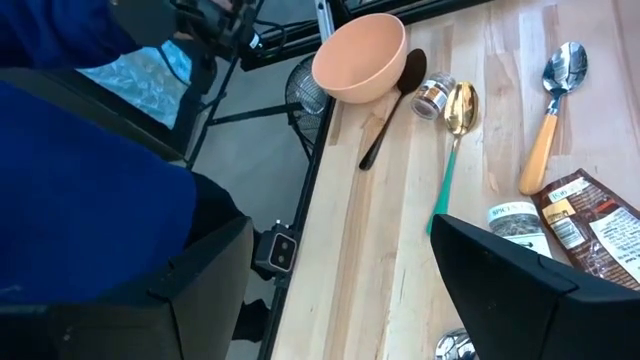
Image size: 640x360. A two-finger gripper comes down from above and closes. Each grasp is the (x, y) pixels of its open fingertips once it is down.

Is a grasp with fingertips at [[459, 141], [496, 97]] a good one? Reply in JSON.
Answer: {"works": false, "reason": "slips"}

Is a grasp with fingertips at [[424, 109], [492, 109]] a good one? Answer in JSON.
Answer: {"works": false, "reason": "finger_hits_object"}

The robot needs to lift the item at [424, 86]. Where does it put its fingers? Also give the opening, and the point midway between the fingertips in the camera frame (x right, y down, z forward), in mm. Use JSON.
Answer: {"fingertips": [[417, 124], [456, 77]], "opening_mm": 86, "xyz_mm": [163, -104, 444]}

